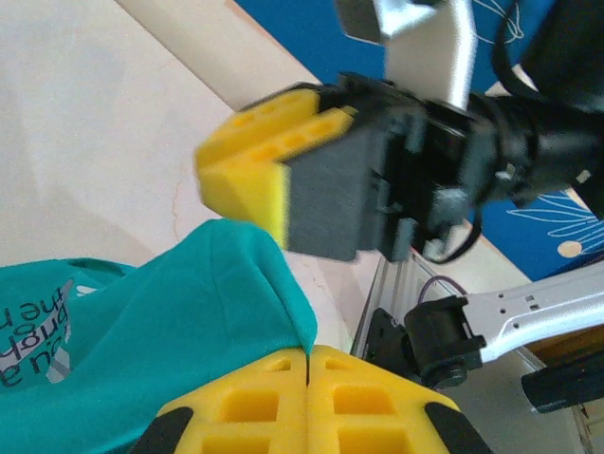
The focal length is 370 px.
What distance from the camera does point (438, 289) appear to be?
2.378ft

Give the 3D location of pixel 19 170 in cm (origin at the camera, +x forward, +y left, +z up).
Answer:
(35.9, 27.5, 5.5)

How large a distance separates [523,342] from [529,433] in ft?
1.22

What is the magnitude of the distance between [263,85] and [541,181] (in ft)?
1.86

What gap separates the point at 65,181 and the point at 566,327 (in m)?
0.53

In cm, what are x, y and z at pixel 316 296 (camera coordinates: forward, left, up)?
(50.8, -1.9, -9.5)

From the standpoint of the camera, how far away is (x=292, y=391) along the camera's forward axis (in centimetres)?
6.9

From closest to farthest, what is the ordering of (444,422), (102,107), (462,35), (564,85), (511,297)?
(444,422), (462,35), (564,85), (511,297), (102,107)

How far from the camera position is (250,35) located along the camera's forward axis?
2.064 ft

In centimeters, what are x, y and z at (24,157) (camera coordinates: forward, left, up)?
(37.0, 27.8, 7.0)

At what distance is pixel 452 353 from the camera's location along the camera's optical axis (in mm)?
383

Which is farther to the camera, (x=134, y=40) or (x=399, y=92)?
(x=134, y=40)

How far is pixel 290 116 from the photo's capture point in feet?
0.54

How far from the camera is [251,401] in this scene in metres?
0.07

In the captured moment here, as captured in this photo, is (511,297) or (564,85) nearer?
(564,85)

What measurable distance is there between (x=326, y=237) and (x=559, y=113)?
13.7cm

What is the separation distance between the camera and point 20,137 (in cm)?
38.1

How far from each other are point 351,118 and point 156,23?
2.241 ft

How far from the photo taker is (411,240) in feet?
0.52

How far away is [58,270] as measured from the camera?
0.975 ft

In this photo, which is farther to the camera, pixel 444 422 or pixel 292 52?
pixel 292 52

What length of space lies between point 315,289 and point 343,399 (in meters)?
0.45

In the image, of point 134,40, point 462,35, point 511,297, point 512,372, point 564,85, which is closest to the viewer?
point 462,35
